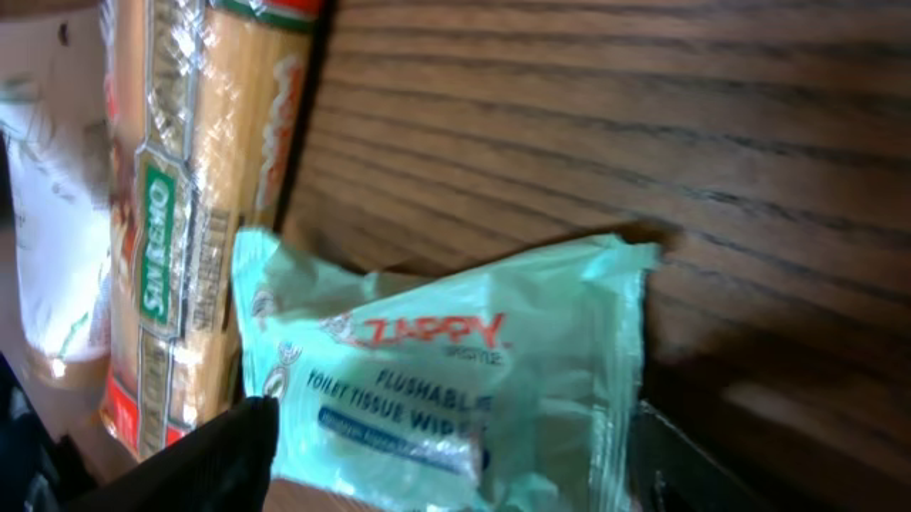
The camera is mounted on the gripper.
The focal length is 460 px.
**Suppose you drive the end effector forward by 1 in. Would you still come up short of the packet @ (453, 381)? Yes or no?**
No

